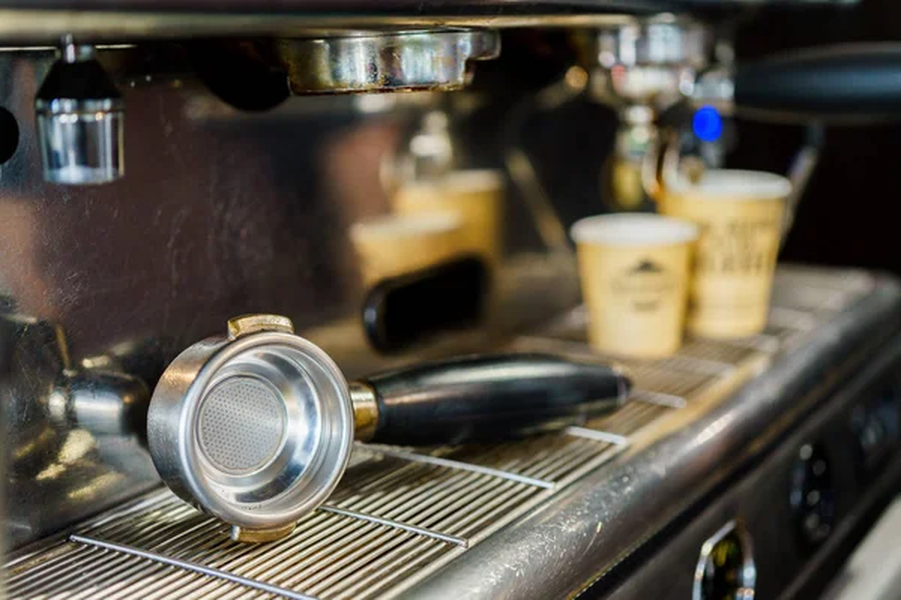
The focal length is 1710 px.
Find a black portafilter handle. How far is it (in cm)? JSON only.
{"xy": [491, 399], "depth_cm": 77.6}
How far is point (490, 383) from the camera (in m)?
0.78
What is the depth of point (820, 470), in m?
0.94
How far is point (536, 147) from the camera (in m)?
1.09
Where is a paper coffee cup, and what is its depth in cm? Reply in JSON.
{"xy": [732, 248], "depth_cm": 98.1}
